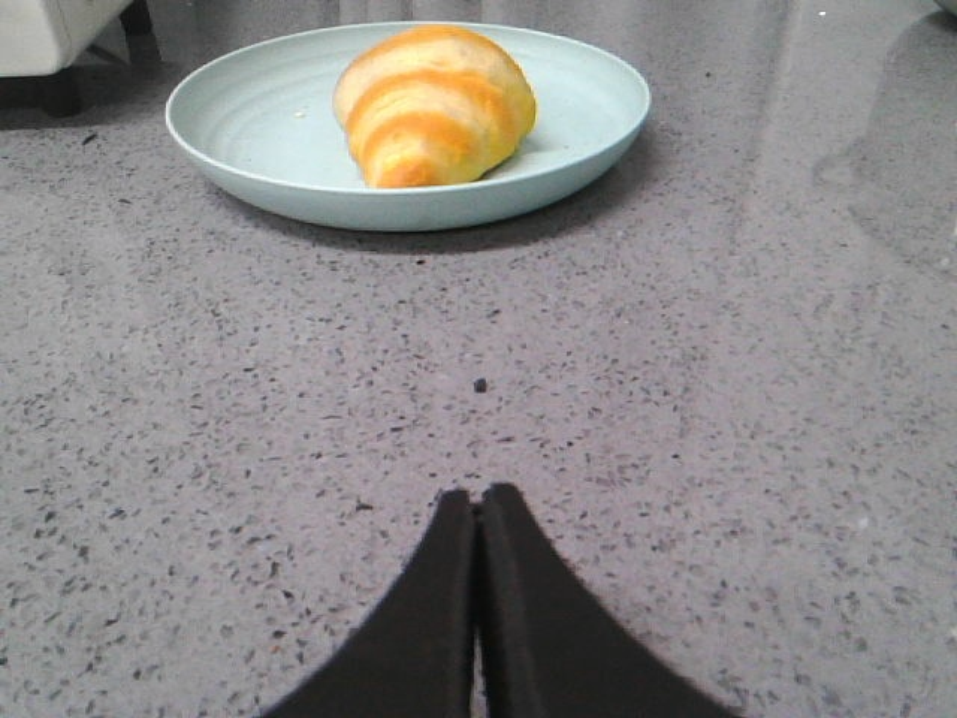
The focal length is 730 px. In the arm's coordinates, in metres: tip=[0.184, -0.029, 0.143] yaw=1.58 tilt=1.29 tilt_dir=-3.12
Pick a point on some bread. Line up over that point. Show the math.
Bread: pixel (435, 103)
Spot straight below the gripper: (496, 666)
Offset right in the image ≈ -0.015 m
Offset up in the image ≈ 0.201 m
Image right, in the arm's axes = (cos(yaw), sin(yaw)) = (cos(1.58), sin(1.58)) = (-0.009, 1.000)
Image up, in the arm's axes = (-sin(yaw), cos(yaw)) = (-1.000, -0.009)
Move = offset right × image right + offset up × image up = -0.015 × (-0.009, 1.000) + 0.201 × (-1.000, -0.009) = (-0.201, -0.017) m
Target = tip + move = (0.184, -0.029) + (-0.201, -0.017) = (-0.017, -0.046) m
Length of the move = √((-0.201)² + (-0.017)²) = 0.202 m
Lined up before moving (within 0.02 m)? 0.202 ≥ 0.02, so no
